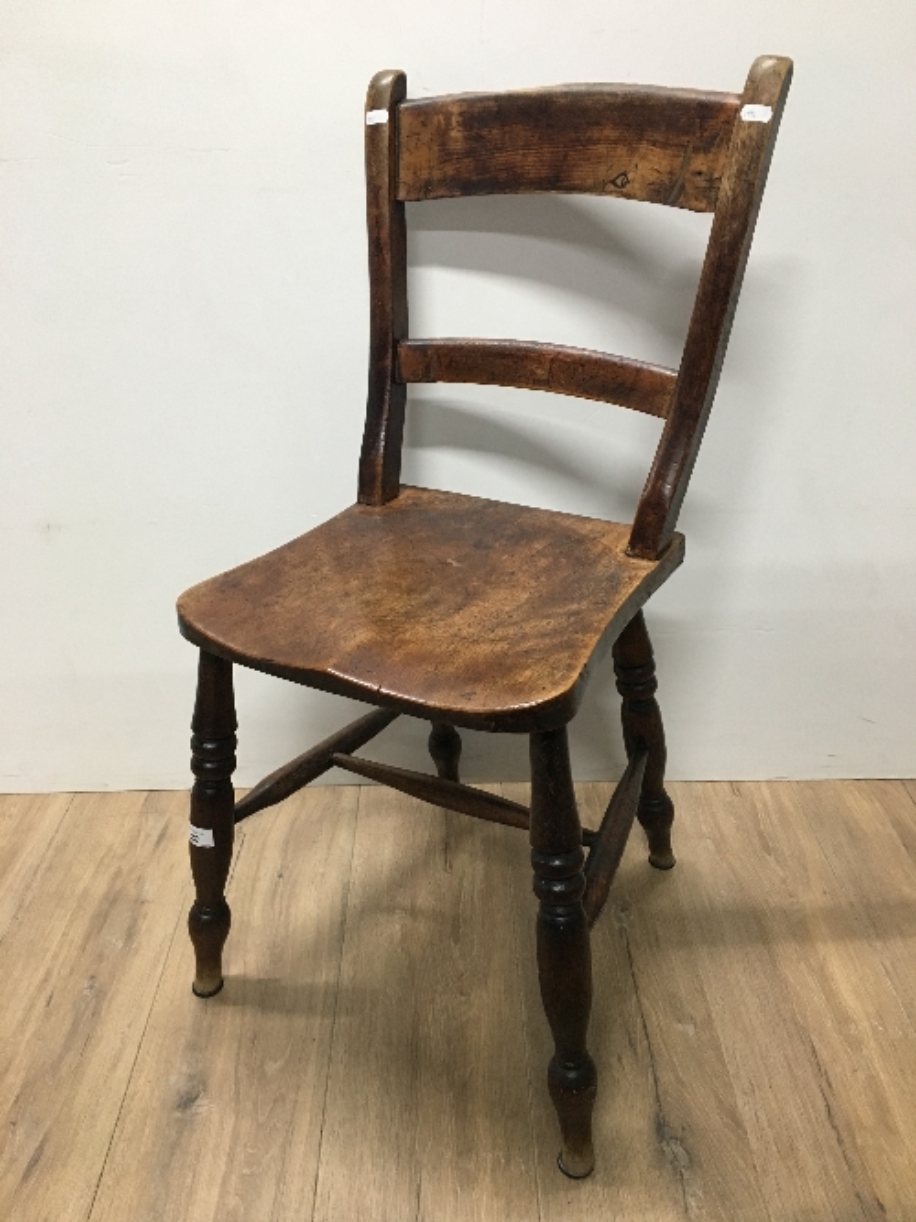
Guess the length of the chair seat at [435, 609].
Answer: ~0.39 metres.
